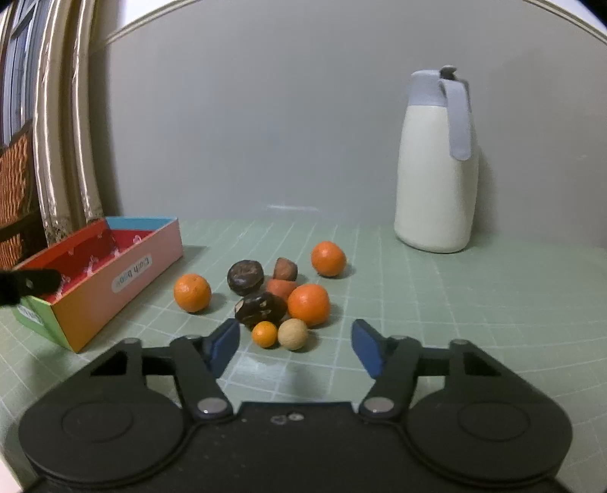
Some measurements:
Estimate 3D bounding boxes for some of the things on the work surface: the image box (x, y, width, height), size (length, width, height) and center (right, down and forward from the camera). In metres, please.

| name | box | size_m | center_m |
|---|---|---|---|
| beige longan fruit | [278, 319, 31, 32] | [0.022, 0.013, 0.024] | [-0.008, 0.073, 0.215] |

